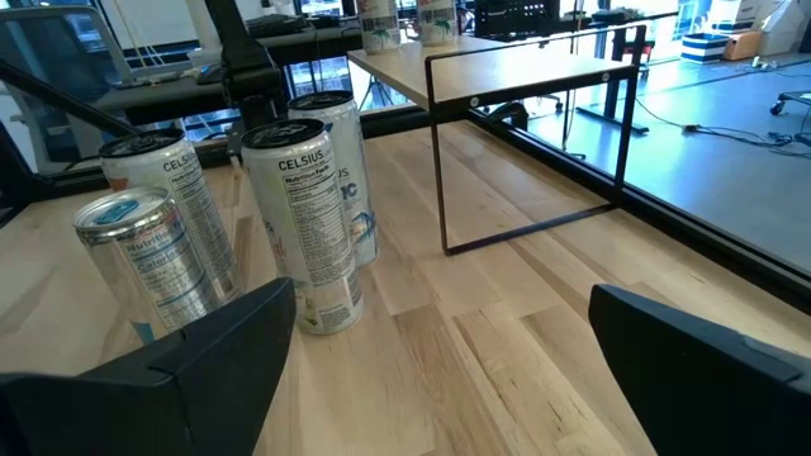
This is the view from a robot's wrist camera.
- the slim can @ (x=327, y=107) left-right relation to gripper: Left
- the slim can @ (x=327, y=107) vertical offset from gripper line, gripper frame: Up: 1.3 in
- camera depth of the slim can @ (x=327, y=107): 12.6 in
